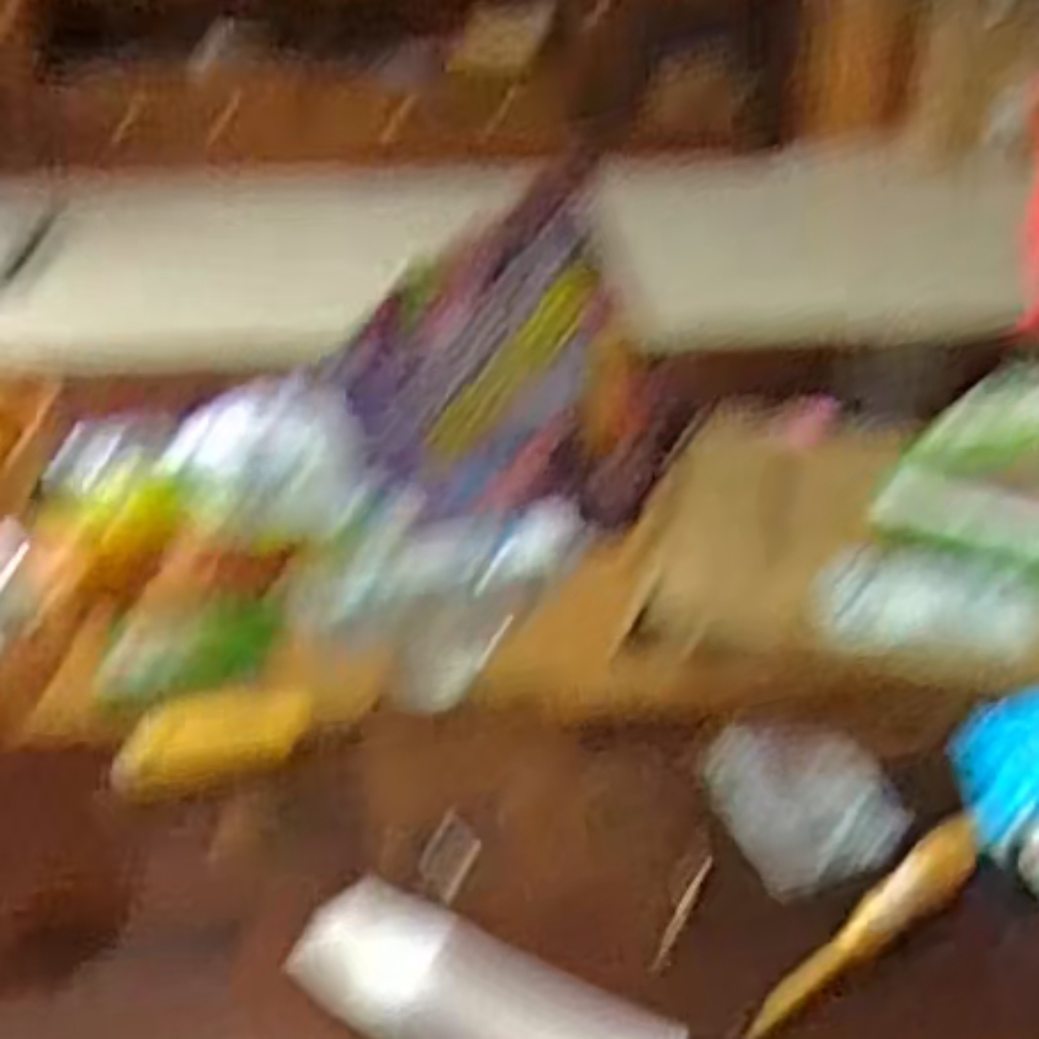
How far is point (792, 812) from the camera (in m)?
0.775
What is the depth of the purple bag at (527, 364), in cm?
101.1
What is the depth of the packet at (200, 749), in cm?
82.7
